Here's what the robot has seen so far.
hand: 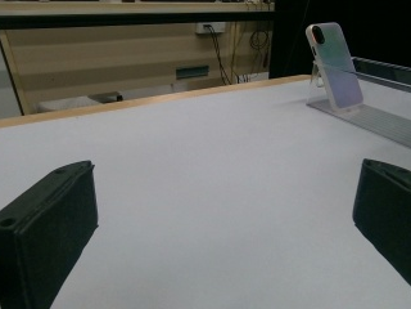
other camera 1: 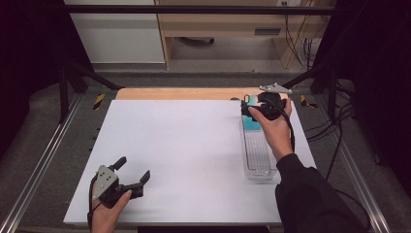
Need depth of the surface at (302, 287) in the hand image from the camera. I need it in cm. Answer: Maybe 18.1 centimeters.
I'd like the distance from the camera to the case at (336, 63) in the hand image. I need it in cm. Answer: About 45.4 centimeters.
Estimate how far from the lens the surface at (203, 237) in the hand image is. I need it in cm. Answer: Close to 21.6 centimeters.
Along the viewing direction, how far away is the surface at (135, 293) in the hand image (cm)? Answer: I'd estimate 17.3 centimeters.
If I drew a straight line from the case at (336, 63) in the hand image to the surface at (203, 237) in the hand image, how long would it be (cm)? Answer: Roughly 38.1 centimeters.
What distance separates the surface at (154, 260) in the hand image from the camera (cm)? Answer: 19.5 centimeters or so.
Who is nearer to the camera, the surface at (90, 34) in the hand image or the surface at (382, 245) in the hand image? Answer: It looks like the surface at (382, 245) in the hand image is nearer.
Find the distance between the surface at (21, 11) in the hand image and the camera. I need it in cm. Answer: I'd estimate 109.9 centimeters.
